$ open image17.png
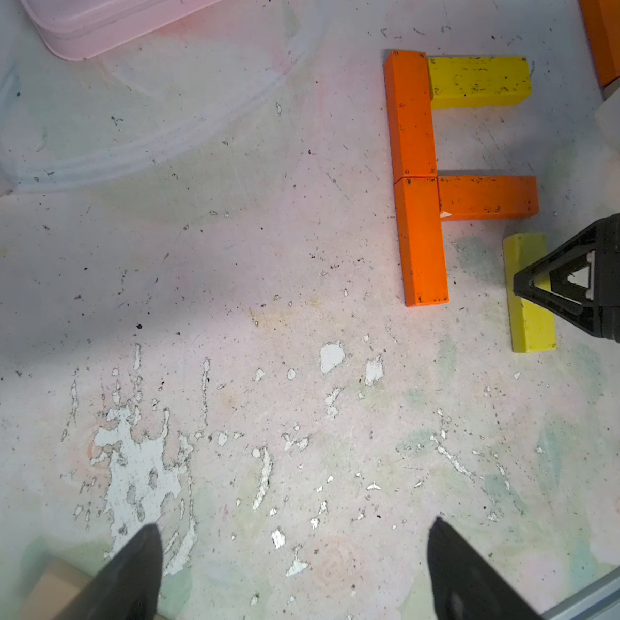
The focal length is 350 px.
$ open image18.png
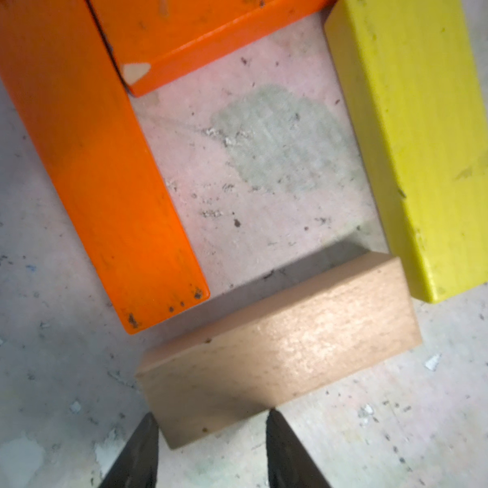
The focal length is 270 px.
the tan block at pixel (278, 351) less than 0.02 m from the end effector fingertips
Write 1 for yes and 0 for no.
0
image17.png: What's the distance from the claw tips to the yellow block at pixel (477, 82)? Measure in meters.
0.322 m
